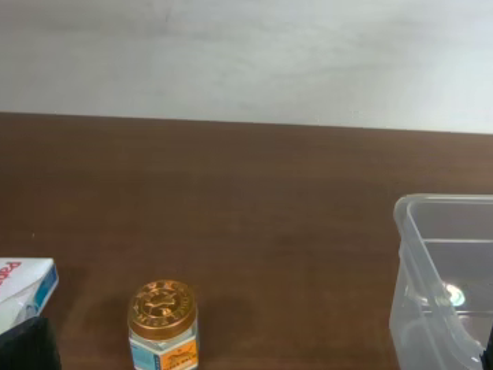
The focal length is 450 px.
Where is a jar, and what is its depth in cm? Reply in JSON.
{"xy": [163, 346], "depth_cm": 25.3}
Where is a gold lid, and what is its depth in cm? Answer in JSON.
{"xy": [163, 302], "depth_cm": 26.2}
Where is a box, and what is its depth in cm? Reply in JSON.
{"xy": [3, 298], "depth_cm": 28.2}
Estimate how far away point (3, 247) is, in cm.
37.5
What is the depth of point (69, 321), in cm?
31.0
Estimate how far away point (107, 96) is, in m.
0.620
